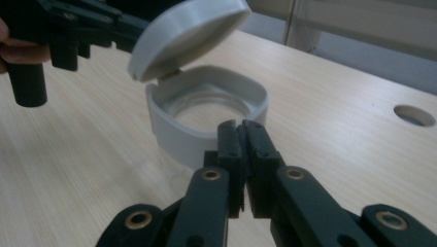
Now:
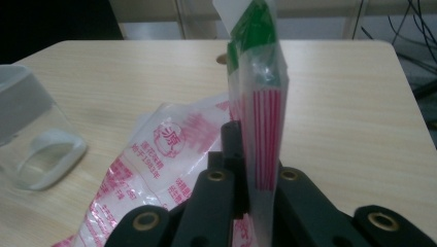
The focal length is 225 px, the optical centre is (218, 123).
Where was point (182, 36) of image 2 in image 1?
[284, 38]
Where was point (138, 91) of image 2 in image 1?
[298, 118]
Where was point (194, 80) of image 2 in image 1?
[370, 131]
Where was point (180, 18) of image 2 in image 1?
[291, 18]
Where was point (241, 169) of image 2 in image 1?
on the gripper
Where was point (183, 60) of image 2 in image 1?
[347, 94]
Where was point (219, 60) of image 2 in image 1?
[396, 111]
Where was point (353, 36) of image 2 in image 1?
out of view
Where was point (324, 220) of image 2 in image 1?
on the gripper
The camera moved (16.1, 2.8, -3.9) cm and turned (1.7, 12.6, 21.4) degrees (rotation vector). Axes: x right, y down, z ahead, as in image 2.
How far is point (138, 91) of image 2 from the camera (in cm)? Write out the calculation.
Match in image 1: (298, 118)
Lens distortion: small
Without the rotation = (298, 118) rotated by (-1.7, -12.6, -21.4) degrees = (241, 106)
Shift in x = 241 - 138 = 103 px
Pixels from centre = 241 - 218 = 23 px
Depth = (focal length · move right - pixels from centre · move ahead) / shift = (225 · 16.1 - 23 · (-3.9)) / 103 = (3622.5 - (-89.7)) / 103 = 3712.2 / 103 = 36.0 cm
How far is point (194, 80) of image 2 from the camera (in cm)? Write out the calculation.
Match in image 1: (370, 131)
Lens distortion: small
Without the rotation = (370, 131) rotated by (-1.7, -12.6, -21.4) degrees = (302, 95)
Shift in x = 302 - 194 = 108 px
Pixels from centre = 302 - 218 = 84 px
Depth = (focal length · move right - pixels from centre · move ahead) / shift = (225 · 16.1 - 84 · (-3.9)) / 108 = (3622.5 - (-327.6)) / 108 = 3950.1 / 108 = 36.6 cm
